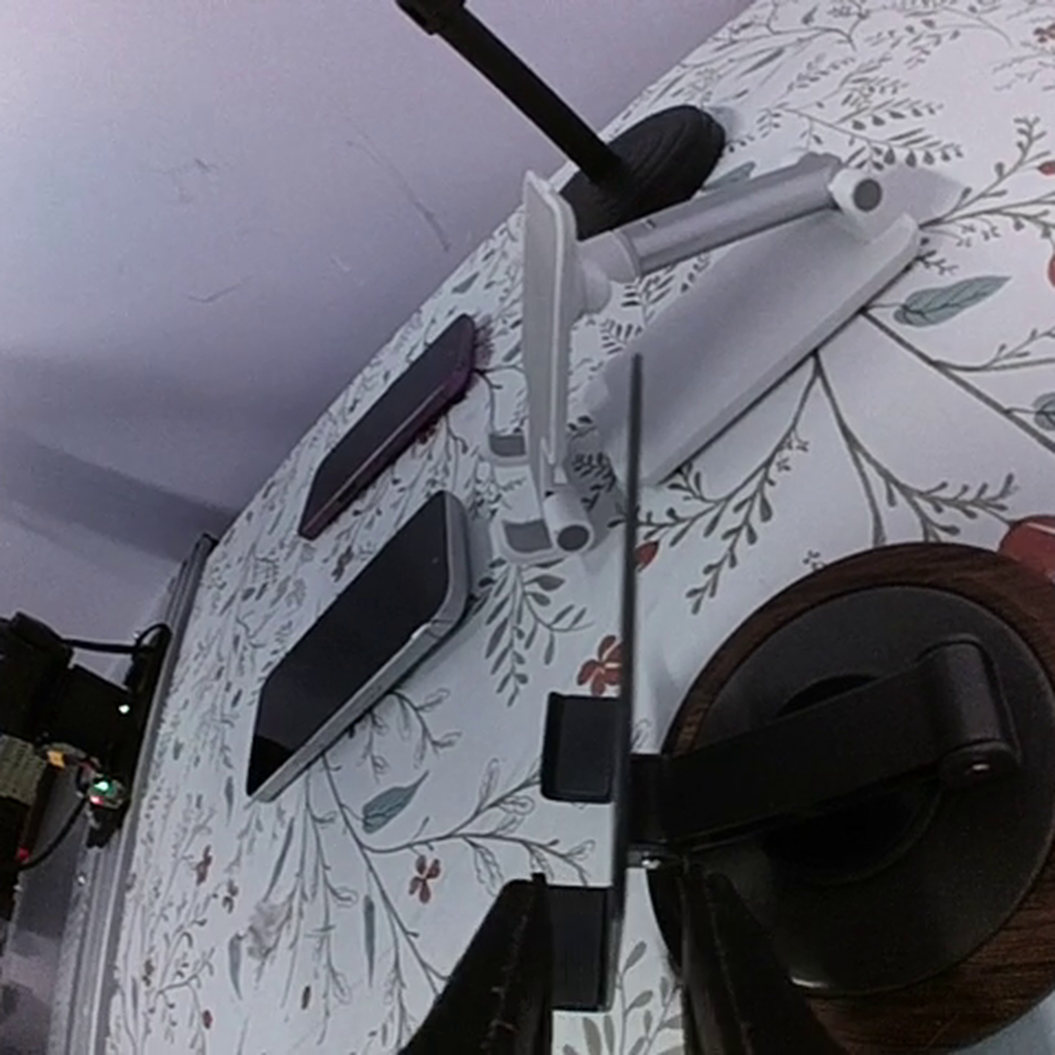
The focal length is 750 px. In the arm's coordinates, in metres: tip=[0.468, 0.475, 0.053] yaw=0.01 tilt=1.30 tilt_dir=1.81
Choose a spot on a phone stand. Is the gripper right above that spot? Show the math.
Phone stand: pixel (886, 748)
Where the gripper would land: (613, 907)
Gap right in the picture: about 0.036 m
Gap up in the picture: about 0.017 m
Picture right, in the arm's axes = (cos(yaw), sin(yaw)) = (cos(0.01), sin(0.01)) = (1.000, 0.010)
Picture up, in the arm's axes = (-sin(yaw), cos(yaw)) = (-0.010, 1.000)
Move = gap right * picture right + gap up * picture up = 0.036 * (1.000, 0.010) + 0.017 * (-0.010, 1.000) = (0.036, 0.017) m
New position = tip + move = (0.468, 0.475) + (0.036, 0.017) = (0.504, 0.492) m
Length of the move = sqrt(0.036^2 + 0.017^2) = 0.040 m
Lined up (within 0.02 m)? 0.040 >= 0.02, so no
